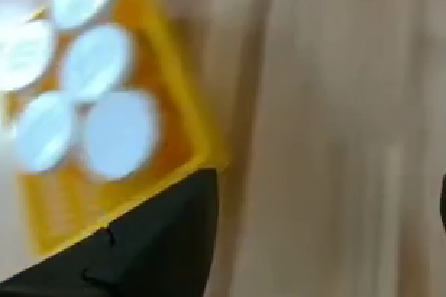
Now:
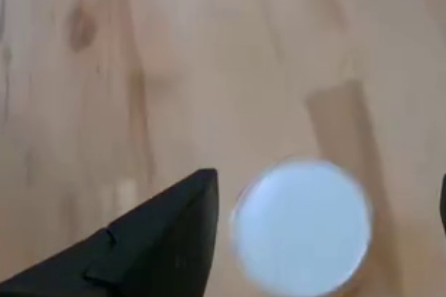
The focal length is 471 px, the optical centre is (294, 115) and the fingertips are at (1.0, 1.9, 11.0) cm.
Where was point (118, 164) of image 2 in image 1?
[387, 125]
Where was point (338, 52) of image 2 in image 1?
out of view
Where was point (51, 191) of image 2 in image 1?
[322, 133]
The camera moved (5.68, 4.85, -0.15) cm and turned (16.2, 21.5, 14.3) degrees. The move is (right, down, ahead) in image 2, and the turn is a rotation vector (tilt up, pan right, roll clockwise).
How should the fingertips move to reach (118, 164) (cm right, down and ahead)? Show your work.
In image 1: (387, 125)
Lens distortion: small
With the camera's turn undone = (387, 125) rotated by (-16.2, -21.5, -14.3) degrees = (226, 261)
Shift in x = 226 - 118 = 108 px
Pixels from centre = 226 - 294 = -68 px
Depth = (focal length * move right - pixels from centre * move ahead) / shift = (471 * 5.68 - (-68) * (-0.15)) / 108 = (2675.28 - 10.2) / 108 = 2665.08 / 108 = 24.7 cm
Right of the camera = (x - centre x) * depth / focal length = (118 - 294) * 24.7 / 471 = -9.2 cm
Down from the camera = (y - centre y) * depth / focal length = (164 - 115) * 24.7 / 471 = 2.6 cm
From the fingertips = (right, down, depth) - fingertips = (-9.2, 2.6, 24.7) - (1.0, 1.9, 11.0) = (-10.2, 0.7, 13.7) cm
Between the fingers? no
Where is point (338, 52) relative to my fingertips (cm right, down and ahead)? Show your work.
In image 1: out of view, so can't triangulate
Estimated depth ~ 26.0 cm
Right of the camera = (x - centre x) * depth / focal length = (338 - 294) * 26.0 / 471 = 2.4 cm
Down from the camera = (y - centre y) * depth / focal length = (52 - 115) * 26.0 / 471 = -3.5 cm
From the fingertips = (right, down, depth) - fingertips = (2.4, -3.5, 26.0) - (1.0, 1.9, 11.0) = (1.4, -5.4, 15.0) cm
Between the fingers? no
